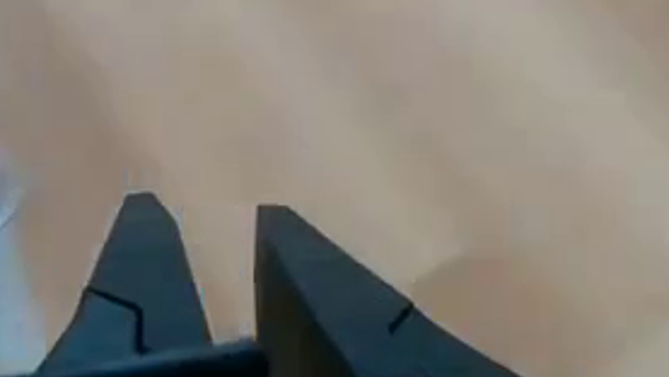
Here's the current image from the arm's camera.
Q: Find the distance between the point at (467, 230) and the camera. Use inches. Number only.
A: 7.4
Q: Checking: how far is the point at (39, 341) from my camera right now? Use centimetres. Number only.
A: 17.1
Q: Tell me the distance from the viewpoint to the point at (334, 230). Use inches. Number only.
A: 7.3
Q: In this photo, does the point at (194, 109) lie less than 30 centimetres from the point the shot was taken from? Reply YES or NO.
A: YES
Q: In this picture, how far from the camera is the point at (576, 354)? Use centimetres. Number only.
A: 18.0
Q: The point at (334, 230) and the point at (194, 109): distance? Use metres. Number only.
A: 0.046
